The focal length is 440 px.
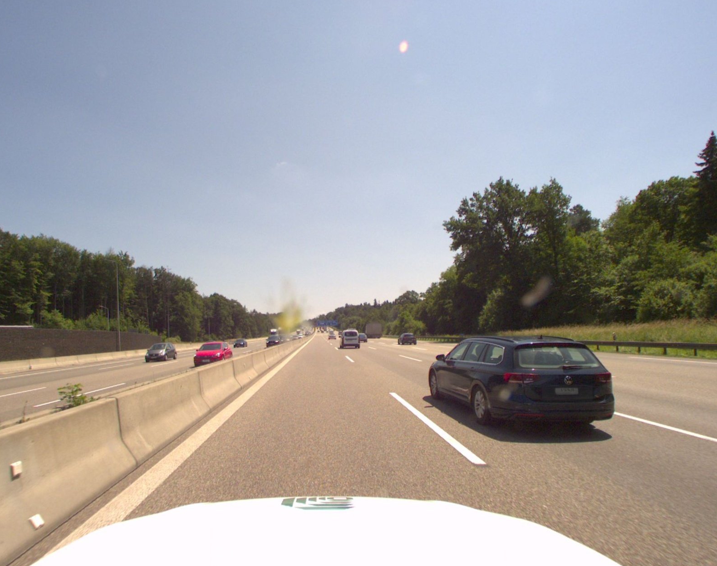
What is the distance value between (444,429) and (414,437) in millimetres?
696

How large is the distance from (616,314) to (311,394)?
52182 millimetres

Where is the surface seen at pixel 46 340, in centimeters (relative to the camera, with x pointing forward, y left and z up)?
(3993, 3085, -549)

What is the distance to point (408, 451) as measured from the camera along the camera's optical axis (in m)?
5.49

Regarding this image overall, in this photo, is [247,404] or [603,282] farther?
[603,282]

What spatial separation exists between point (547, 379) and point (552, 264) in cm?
5944

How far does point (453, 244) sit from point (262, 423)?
69.3m

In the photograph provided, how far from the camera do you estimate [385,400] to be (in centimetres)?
980

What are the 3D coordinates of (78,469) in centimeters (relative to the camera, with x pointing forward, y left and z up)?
(368, 261, -170)

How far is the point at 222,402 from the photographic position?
29.8 ft

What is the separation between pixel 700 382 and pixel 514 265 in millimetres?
54078

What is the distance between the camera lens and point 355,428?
6769 mm

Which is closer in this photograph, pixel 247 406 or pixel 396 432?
pixel 396 432

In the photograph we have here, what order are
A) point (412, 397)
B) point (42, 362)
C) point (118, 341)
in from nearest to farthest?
point (412, 397)
point (42, 362)
point (118, 341)

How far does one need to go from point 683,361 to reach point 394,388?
16002 mm

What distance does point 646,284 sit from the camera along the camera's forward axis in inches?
1957

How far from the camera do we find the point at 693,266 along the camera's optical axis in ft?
148

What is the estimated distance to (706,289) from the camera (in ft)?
130

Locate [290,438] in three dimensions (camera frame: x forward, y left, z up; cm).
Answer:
(603, 100, -219)

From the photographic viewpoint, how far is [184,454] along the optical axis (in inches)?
203

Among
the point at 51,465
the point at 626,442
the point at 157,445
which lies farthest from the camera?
the point at 626,442

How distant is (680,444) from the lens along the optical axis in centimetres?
596

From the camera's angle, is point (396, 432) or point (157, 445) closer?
point (157, 445)
